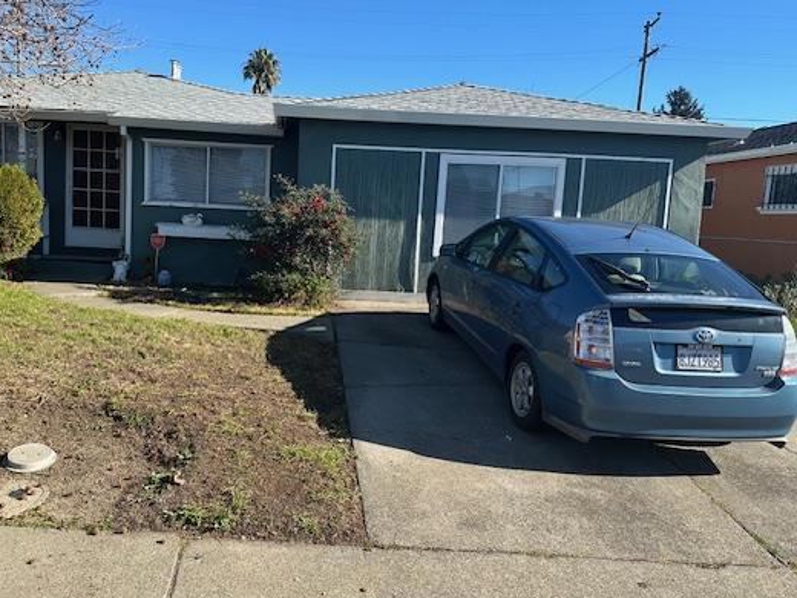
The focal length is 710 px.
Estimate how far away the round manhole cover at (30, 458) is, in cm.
429.7
